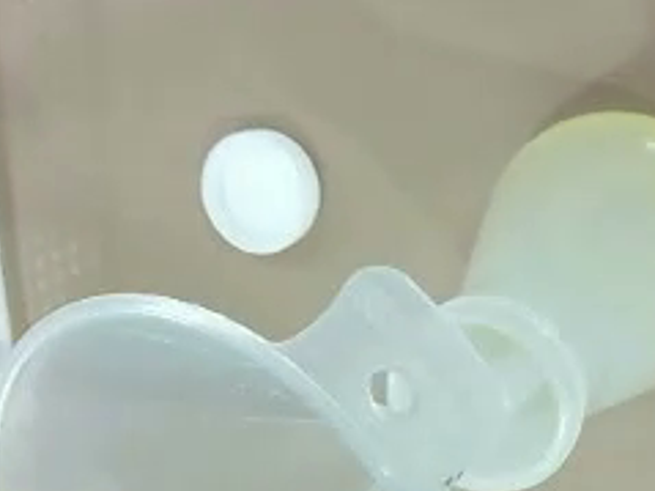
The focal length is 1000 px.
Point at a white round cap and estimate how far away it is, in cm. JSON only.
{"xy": [258, 179], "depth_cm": 43.1}
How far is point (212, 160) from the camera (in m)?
0.435
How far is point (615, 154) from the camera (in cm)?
36.0
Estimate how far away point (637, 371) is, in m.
0.372
